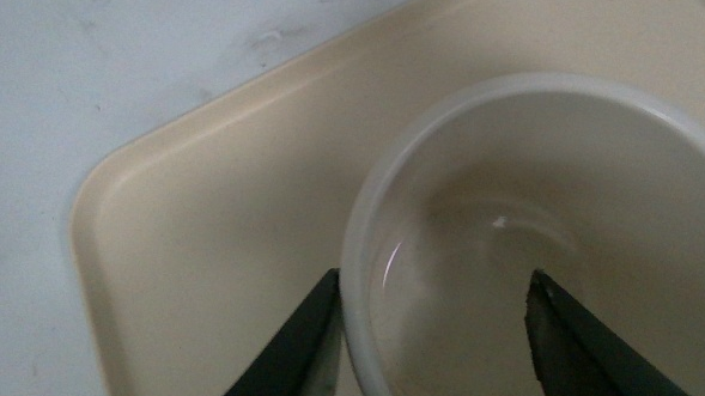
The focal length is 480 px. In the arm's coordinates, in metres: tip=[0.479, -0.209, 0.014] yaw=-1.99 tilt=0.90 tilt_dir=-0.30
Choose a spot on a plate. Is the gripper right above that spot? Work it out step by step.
Plate: at (214, 238)
Spot straight below the gripper: (434, 305)
Offset right in the picture ≈ -0.091 m
Offset up in the picture ≈ 0.027 m
Picture right, in the arm's axes = (cos(yaw), sin(yaw)) = (cos(-1.99), sin(-1.99)) = (-0.407, -0.913)
Picture up, in the arm's axes = (-sin(yaw), cos(yaw)) = (0.913, -0.407)
Move = offset right × picture right + offset up × picture up = -0.091 × (-0.407, -0.913) + 0.027 × (0.913, -0.407) = (0.062, 0.072) m
Goal = tip + move = (0.479, -0.209) + (0.062, 0.072) = (0.541, -0.137) m
Distance to move = √(0.062² + 0.072²) = 0.095 m
Lined up (within 0.02 m)? 0.095 ≥ 0.02, so no
